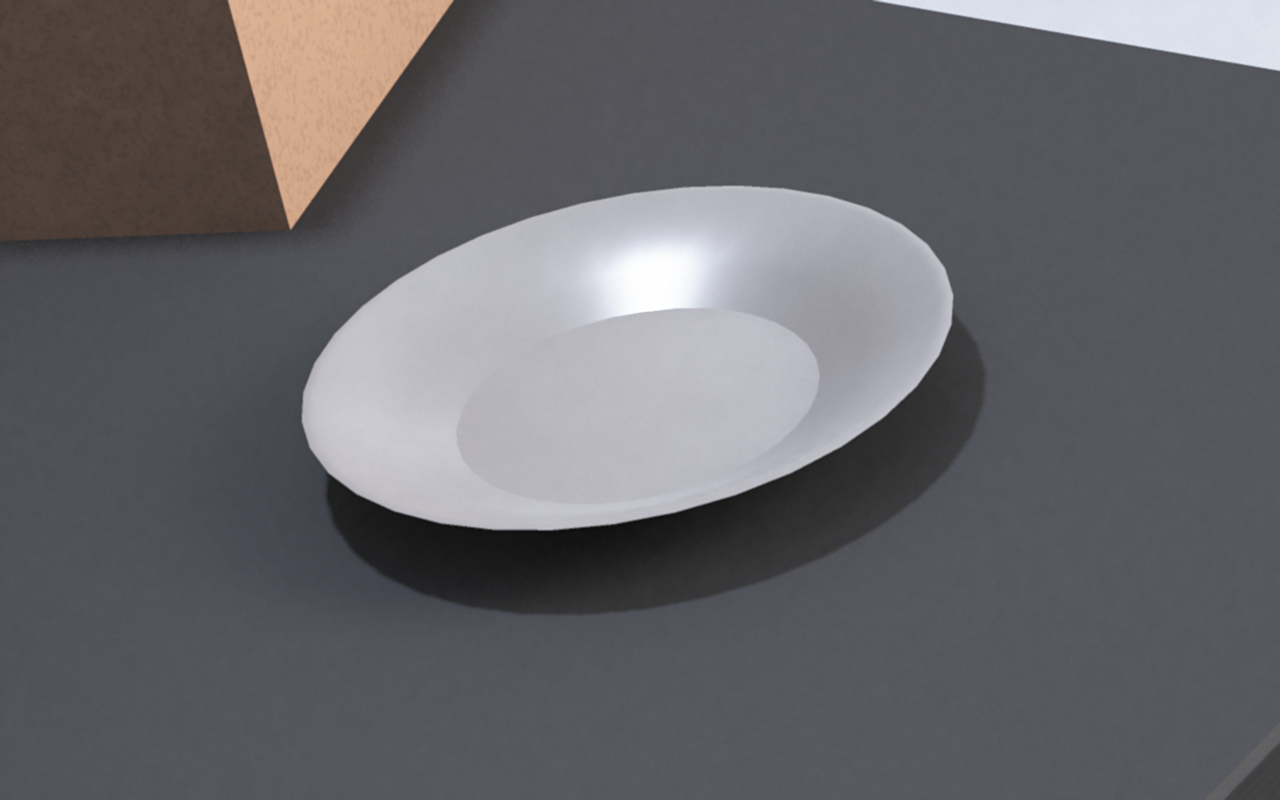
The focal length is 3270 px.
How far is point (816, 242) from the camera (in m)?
0.88
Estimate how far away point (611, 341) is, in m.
0.88
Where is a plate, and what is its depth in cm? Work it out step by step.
Location: (627, 358)
Opposite edges: (303, 423), (952, 293)
Span in the image = √((952 − 303)² + (423 − 293)²) = 662 px
Physical span ≈ 16.9 cm
Distance from the camera = focal length × physical span ÷ span in the image = 3270 × 16.9 ÷ 662 = 83.5 cm
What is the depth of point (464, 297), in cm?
89.1
